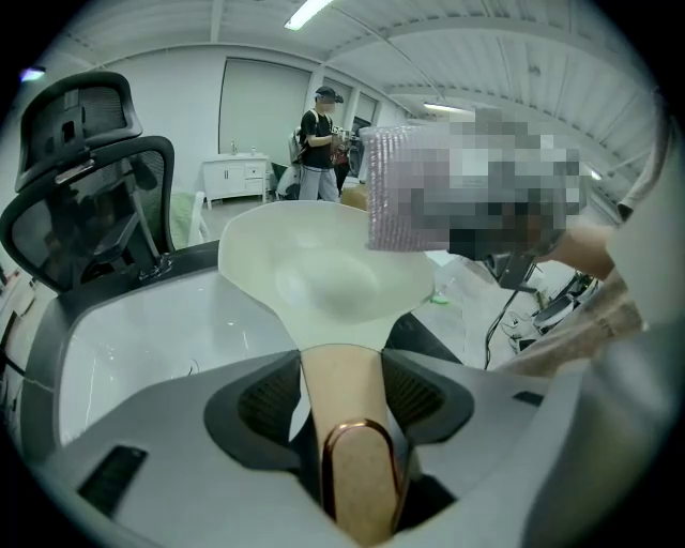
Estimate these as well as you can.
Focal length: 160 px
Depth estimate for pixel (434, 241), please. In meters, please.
0.14
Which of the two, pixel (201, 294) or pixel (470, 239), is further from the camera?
pixel (201, 294)
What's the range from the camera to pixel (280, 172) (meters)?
2.50
